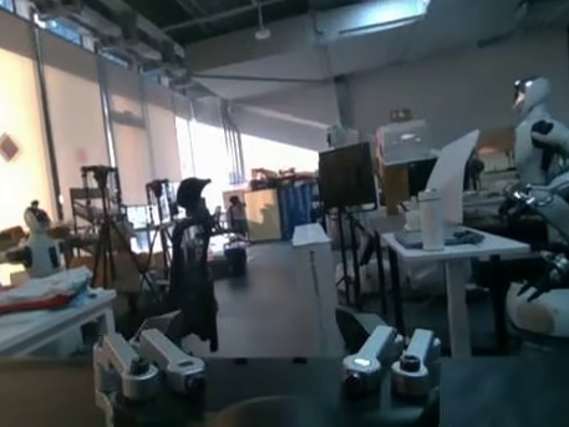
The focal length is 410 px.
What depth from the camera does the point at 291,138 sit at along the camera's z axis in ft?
25.73

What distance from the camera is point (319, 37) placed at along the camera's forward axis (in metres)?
6.67

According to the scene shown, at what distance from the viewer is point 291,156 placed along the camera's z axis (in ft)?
25.79

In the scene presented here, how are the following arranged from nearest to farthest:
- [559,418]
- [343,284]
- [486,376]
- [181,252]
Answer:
[559,418] → [486,376] → [181,252] → [343,284]

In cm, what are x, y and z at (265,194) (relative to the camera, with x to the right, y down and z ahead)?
(-37.4, -35.6, 789.0)

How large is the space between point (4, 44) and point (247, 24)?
3.78 metres

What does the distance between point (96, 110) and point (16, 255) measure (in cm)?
375.5

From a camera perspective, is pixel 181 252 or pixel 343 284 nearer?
pixel 181 252

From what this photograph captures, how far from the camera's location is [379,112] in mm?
7727

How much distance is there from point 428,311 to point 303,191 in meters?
5.02

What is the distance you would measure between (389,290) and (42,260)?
276.9 centimetres

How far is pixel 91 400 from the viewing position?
0.56 meters

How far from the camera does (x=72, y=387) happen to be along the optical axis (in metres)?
0.60

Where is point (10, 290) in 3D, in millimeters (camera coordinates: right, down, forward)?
(-828, 233, 1151)

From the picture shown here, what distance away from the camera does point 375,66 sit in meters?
7.74

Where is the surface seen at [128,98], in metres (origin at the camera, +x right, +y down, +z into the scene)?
(-2.552, -1.878, 6.519)

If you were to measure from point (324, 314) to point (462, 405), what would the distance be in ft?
2.57

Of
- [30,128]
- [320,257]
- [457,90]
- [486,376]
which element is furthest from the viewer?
[457,90]

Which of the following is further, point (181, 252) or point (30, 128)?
point (30, 128)

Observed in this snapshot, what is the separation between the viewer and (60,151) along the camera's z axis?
5038 mm

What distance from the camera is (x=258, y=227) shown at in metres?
7.94

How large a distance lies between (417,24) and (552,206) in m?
4.89

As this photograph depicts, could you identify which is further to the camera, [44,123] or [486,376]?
[44,123]
